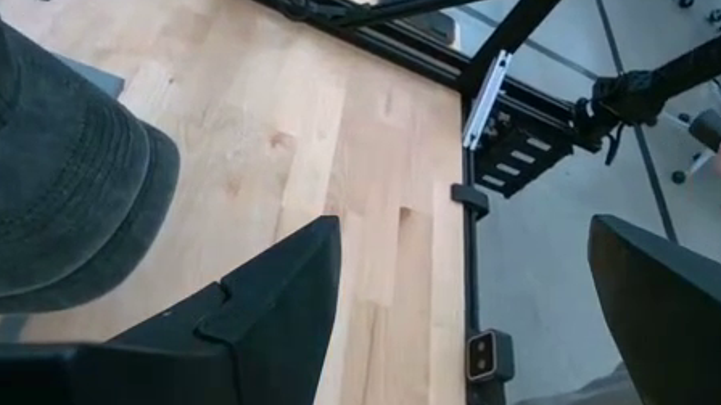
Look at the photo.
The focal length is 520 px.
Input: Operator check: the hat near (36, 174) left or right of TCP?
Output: Left.
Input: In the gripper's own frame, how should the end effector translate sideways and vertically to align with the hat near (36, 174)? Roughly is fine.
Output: 20 centimetres to the left / 5 centimetres down.
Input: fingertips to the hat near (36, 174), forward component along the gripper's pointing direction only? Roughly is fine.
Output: 14 centimetres.
